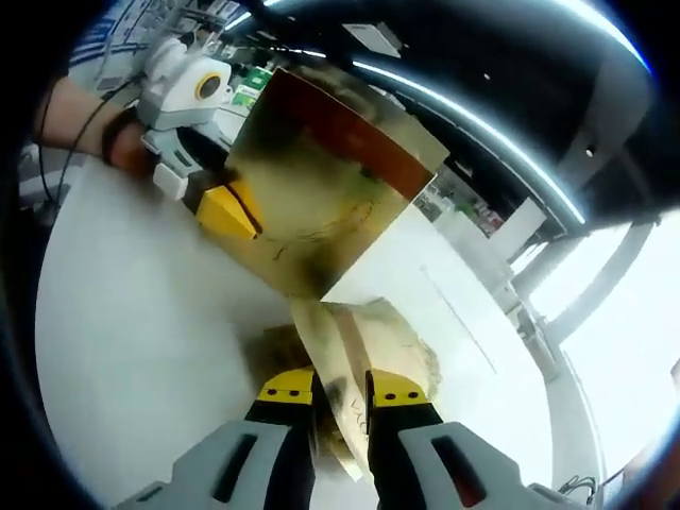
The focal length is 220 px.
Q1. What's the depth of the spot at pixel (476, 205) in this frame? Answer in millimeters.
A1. Along the camera's viewing axis, the spot at pixel (476, 205) is 4960 mm out.

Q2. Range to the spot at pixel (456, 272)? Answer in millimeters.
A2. In this image, the depth of the spot at pixel (456, 272) is roughly 674 mm.

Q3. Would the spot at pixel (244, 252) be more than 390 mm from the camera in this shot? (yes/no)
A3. No.

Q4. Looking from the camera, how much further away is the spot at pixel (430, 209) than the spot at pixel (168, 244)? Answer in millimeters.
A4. The difference in camera distance, the spot at pixel (430, 209) minus the spot at pixel (168, 244), is 3348 mm.

